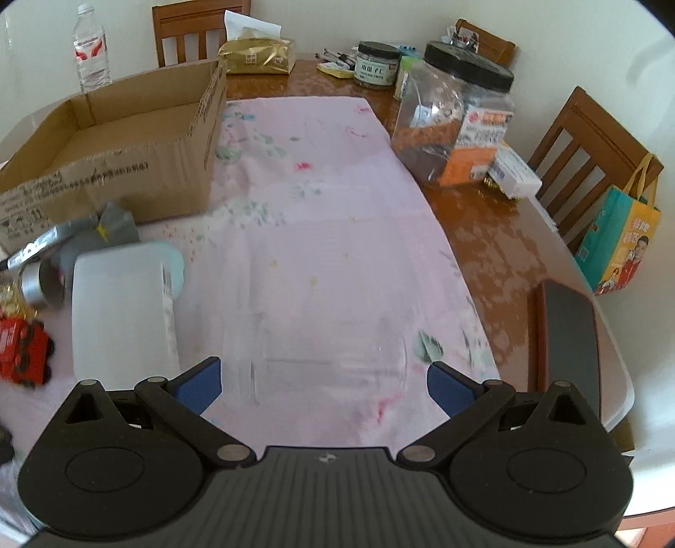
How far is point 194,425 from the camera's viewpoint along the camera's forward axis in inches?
2.51

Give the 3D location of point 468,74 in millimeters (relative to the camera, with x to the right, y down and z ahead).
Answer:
(120, -183, 201)

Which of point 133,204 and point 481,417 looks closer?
point 481,417

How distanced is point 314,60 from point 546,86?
79.0 centimetres

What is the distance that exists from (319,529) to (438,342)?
0.611ft

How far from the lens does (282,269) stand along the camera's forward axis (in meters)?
0.226

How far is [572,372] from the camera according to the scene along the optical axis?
0.188m

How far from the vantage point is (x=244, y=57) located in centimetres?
42.1

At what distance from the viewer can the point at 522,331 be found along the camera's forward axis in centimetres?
21.9

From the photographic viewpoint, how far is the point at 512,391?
0.078 meters

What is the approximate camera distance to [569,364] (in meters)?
0.192

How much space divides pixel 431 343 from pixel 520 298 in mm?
107

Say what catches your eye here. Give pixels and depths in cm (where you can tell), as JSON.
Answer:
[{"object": "tissue pack", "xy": [260, 57], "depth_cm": 42.3}, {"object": "white container", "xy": [122, 312], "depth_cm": 14.4}, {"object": "bag", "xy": [620, 245]}, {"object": "water bottle", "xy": [91, 55]}, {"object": "wooden table", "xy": [498, 236], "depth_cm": 27.6}, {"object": "box", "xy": [127, 156], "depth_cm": 17.7}]

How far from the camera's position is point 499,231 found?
0.281 metres

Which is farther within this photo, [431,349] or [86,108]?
[86,108]

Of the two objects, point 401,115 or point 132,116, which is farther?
point 132,116

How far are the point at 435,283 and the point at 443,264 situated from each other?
2.3 centimetres

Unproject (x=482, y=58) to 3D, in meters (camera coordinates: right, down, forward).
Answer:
(0.155, -0.230, 0.221)
